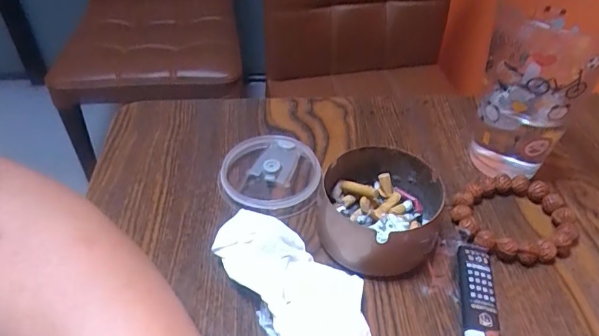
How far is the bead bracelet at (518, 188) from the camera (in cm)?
36.4
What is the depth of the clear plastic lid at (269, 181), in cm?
39.0
